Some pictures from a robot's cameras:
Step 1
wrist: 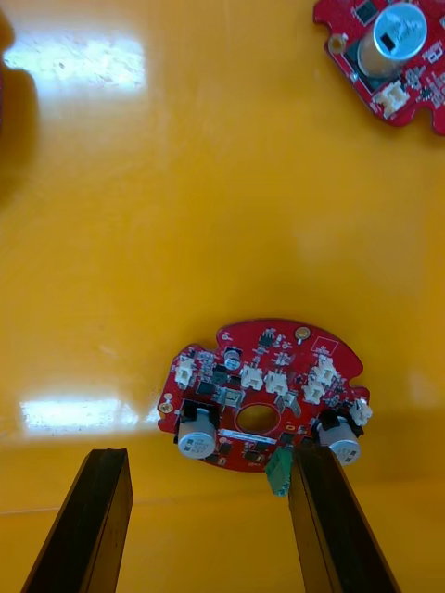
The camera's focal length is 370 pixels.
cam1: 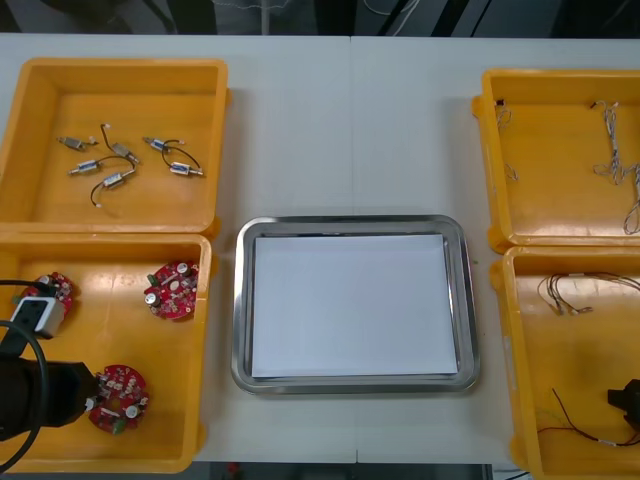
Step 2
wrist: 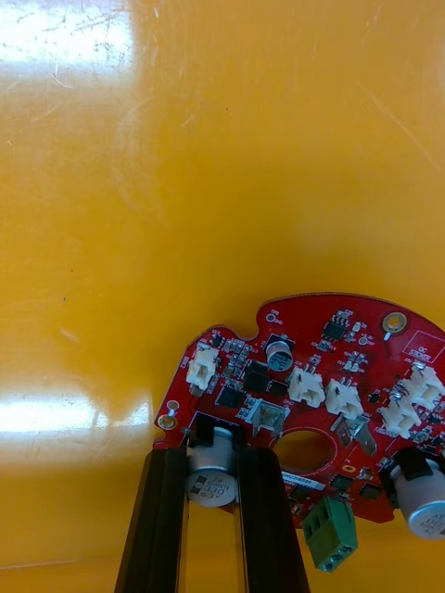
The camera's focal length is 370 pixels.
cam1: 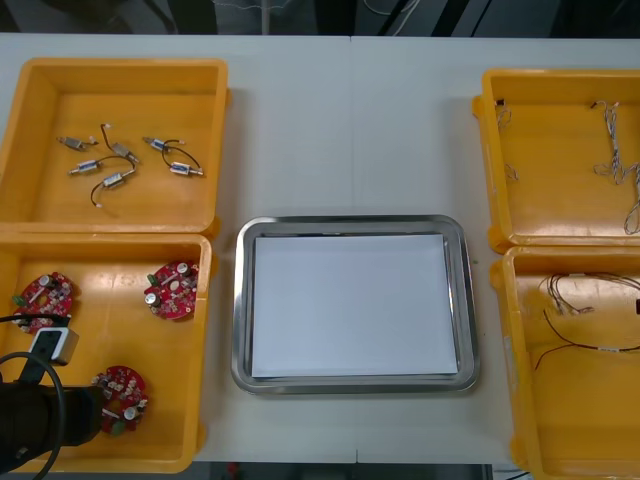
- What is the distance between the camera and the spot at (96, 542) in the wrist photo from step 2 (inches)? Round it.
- 5 inches
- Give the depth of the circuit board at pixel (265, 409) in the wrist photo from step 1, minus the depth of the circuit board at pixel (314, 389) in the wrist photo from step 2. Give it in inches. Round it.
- 3 inches
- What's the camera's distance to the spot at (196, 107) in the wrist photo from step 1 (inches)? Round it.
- 5 inches
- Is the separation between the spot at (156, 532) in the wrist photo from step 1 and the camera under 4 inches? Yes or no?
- No
